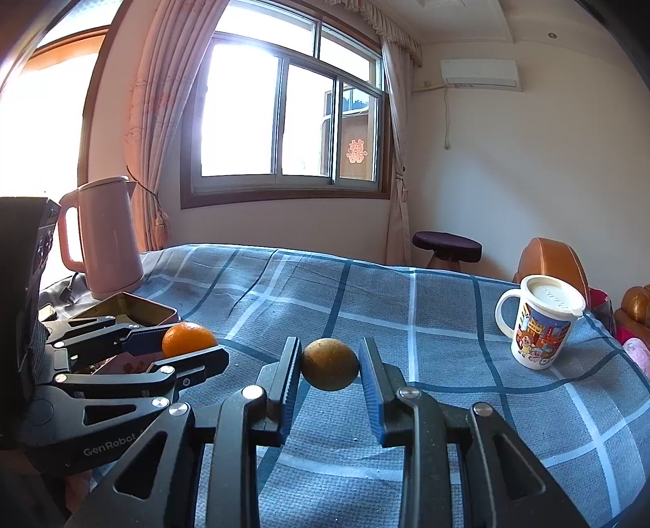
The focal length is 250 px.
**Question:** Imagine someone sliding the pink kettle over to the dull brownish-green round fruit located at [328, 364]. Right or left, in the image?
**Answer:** right

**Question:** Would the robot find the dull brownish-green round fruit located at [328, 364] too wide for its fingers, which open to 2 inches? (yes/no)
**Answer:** no

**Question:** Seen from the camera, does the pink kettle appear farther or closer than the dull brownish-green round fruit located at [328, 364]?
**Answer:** farther

